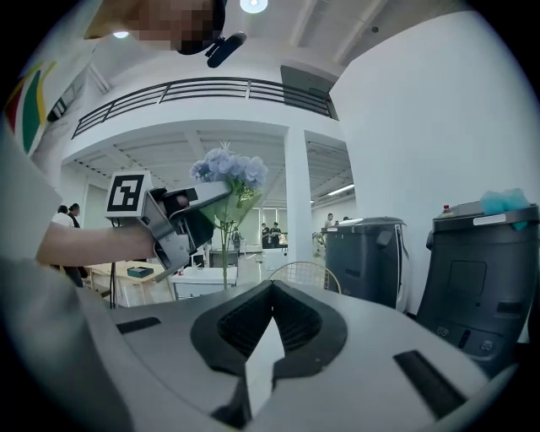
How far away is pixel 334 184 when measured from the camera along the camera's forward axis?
419.6cm

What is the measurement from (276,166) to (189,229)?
10.541ft

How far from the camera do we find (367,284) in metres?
0.666

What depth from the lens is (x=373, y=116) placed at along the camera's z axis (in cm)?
115.3

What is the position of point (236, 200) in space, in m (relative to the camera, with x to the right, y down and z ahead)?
(-0.061, -0.029, 0.216)

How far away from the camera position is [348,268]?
2.611 ft

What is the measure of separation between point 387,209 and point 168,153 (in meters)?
3.872

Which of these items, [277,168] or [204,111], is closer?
[204,111]

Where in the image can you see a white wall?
(422, 127)

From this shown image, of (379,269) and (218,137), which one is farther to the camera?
(218,137)

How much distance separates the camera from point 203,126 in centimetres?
137.3

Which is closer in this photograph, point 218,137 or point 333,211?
point 218,137

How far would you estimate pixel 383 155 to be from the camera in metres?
1.150

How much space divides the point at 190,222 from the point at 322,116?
243.1 cm

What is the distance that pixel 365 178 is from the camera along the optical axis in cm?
144.5

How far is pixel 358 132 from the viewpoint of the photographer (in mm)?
1455

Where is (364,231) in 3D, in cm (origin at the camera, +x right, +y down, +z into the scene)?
(59.5, 9.1, 71.4)

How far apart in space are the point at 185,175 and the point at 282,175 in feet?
9.326
